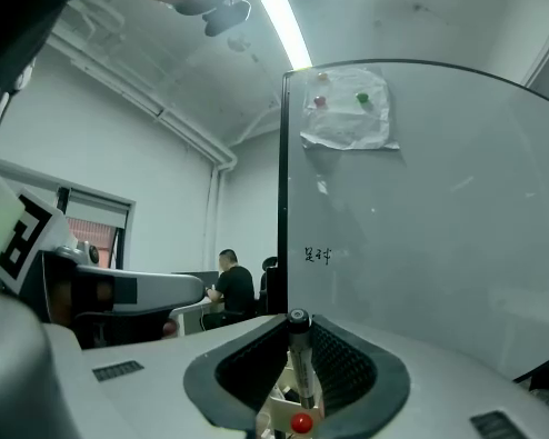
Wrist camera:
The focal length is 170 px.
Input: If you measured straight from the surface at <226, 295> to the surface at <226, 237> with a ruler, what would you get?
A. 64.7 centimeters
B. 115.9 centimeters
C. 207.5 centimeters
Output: B
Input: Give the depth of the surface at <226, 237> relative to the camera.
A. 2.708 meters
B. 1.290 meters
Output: A
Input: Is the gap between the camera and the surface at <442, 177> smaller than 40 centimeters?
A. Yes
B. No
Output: A
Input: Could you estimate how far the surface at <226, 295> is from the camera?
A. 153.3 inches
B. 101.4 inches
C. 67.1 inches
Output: C
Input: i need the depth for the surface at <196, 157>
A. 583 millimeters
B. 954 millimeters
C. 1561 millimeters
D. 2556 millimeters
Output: D
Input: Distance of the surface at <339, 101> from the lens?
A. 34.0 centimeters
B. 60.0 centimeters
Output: A
